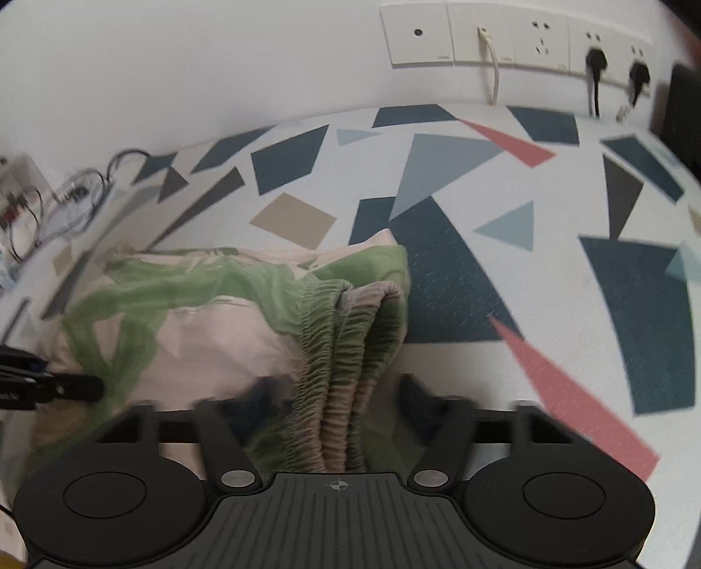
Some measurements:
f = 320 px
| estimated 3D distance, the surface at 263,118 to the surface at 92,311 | 16.3 in |
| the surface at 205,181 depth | 15.1 in |
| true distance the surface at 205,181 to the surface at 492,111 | 15.4 in |
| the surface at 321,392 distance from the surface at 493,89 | 17.8 in |
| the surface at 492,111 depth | 13.5 in |
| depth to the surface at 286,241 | 10.4 in |
